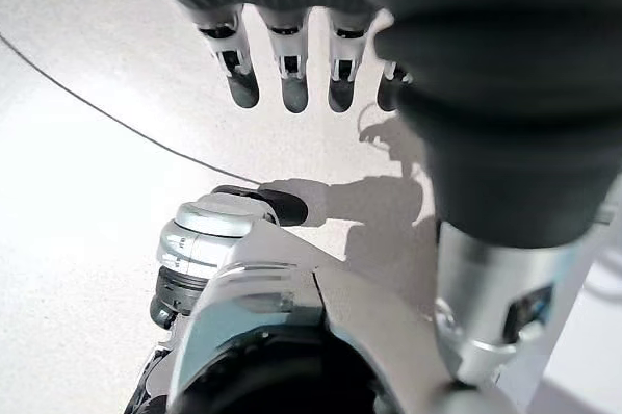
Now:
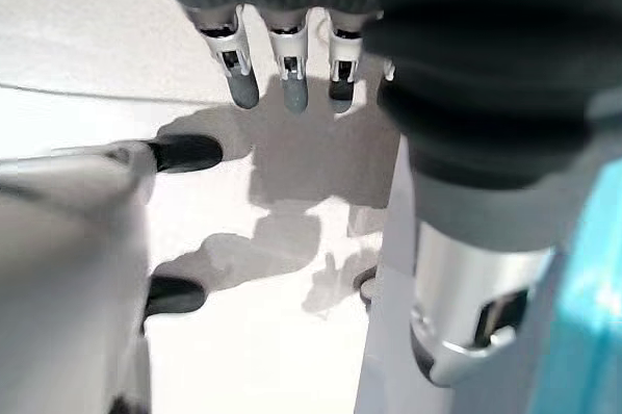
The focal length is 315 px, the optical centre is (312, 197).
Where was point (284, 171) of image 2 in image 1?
[353, 251]
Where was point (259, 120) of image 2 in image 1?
[347, 200]
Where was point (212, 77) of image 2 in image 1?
[321, 154]
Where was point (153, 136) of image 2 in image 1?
[256, 187]
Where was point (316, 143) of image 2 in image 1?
[391, 235]
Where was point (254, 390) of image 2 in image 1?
out of view
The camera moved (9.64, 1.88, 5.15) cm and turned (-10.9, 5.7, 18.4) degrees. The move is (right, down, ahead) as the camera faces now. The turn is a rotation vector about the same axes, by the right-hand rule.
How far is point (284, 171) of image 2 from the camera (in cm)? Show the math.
Match in image 1: (353, 251)
Lens distortion: small
Without the rotation = (353, 251) rotated by (10.9, -5.7, -18.4) degrees = (327, 181)
Parallax in x = 327 − 284 = 43 px
Pixels from centre = 327 − 312 = 15 px
Depth = (focal length × move right − pixels from centre × move ahead) / parallax = (315 × 9.64 − 15 × 5.15) / 43 = (3036.6 − 77.25) / 43 = 2959.35 / 43 = 68.8 cm
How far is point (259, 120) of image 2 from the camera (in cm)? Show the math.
Match in image 1: (347, 200)
Lens distortion: small
Without the rotation = (347, 200) rotated by (10.9, -5.7, -18.4) degrees = (306, 134)
Parallax in x = 306 − 259 = 47 px
Pixels from centre = 306 − 312 = -6 px
Depth = (focal length × move right − pixels from centre × move ahead) / parallax = (315 × 9.64 − (-6) × 5.15) / 47 = (3036.6 − (-30.9)) / 47 = 3067.5 / 47 = 65.3 cm
